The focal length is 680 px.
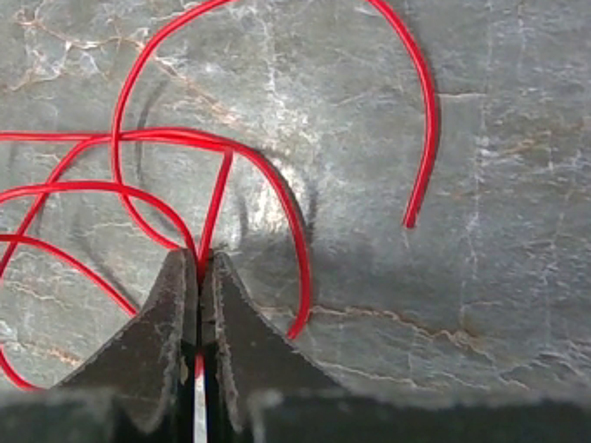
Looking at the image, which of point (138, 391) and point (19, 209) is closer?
point (138, 391)

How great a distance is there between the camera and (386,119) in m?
0.147

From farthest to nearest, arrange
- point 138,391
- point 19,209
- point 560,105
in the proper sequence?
point 19,209
point 560,105
point 138,391

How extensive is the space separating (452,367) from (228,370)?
2.95 inches

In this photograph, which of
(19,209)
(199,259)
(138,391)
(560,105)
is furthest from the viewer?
(19,209)

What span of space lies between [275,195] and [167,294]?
1.92 inches

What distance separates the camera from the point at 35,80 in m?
0.179

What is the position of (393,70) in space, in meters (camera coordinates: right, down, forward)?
(0.020, -0.032, 0.146)

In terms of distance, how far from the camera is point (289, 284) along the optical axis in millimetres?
158

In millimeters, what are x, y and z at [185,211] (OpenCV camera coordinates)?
(-27, -3, 166)

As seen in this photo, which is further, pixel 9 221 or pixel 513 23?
pixel 9 221

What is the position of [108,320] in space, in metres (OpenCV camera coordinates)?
(-0.049, 0.026, 0.176)

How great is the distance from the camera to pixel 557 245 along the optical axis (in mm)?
138

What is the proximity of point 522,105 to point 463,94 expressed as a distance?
0.037ft

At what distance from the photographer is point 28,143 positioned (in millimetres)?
182

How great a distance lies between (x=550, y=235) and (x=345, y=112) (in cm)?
4.8

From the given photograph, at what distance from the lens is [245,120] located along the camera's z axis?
0.158 metres

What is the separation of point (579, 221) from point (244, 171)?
7.1 centimetres

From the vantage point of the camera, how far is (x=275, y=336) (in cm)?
9.9

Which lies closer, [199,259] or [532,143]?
[532,143]

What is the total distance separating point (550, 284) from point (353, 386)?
72mm

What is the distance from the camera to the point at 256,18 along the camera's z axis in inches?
6.12

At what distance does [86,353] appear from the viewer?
0.293ft
